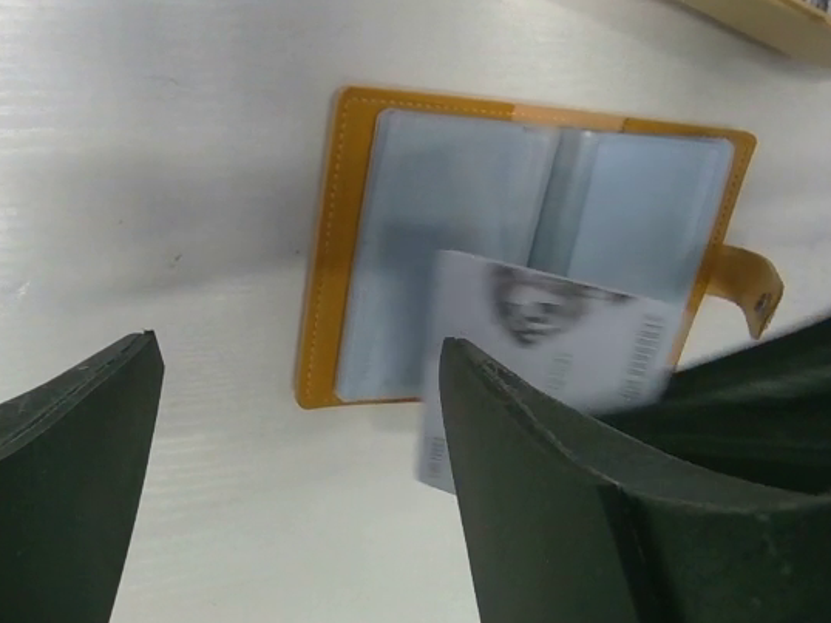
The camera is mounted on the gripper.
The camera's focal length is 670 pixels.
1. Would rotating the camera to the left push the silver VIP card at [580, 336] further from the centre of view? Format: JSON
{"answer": "yes"}
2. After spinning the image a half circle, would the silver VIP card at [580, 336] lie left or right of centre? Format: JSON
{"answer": "left"}
